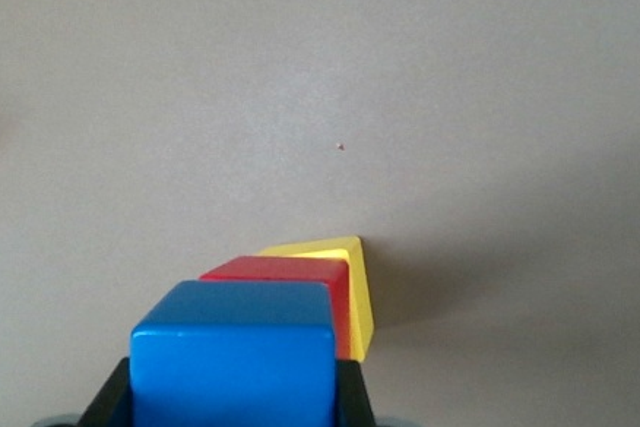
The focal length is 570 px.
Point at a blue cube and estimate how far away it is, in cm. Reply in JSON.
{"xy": [231, 416], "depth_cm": 13.6}
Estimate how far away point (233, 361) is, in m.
0.135
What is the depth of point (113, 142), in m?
0.317
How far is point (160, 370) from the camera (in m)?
0.135
